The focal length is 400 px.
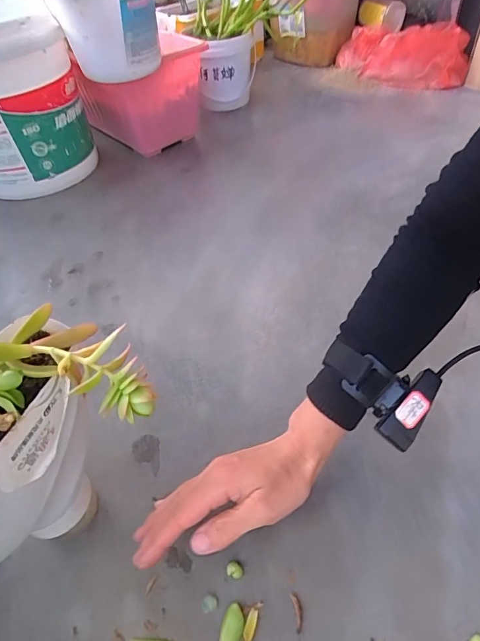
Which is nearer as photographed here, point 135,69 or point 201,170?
point 135,69

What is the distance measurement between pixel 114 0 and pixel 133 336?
459 mm

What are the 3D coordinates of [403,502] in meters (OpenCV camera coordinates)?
(0.146, 0.160, 0.362)

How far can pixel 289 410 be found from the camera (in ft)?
1.42

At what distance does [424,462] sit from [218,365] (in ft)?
0.77

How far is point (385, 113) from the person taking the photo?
0.86 meters

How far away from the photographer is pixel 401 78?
931mm

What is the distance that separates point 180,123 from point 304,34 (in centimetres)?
53.6

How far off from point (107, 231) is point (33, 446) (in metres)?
0.45

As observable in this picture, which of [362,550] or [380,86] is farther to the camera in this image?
[380,86]

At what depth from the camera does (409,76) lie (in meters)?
0.92

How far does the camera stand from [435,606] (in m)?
0.32

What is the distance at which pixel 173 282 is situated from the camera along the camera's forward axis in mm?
567

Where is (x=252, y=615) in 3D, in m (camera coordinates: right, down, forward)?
(0.011, 0.224, 0.325)

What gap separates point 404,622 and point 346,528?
7.1cm

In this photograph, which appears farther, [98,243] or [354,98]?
[354,98]

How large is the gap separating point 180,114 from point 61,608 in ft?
2.53

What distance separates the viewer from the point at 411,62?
90.9 centimetres

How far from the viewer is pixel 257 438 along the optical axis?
1.373 ft

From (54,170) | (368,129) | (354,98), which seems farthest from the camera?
(354,98)

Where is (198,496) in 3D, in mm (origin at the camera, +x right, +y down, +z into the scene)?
(-30, 131, 316)

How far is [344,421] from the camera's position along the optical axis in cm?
33.4

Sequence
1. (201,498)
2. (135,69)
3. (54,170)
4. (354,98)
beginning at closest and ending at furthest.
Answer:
(201,498)
(135,69)
(54,170)
(354,98)
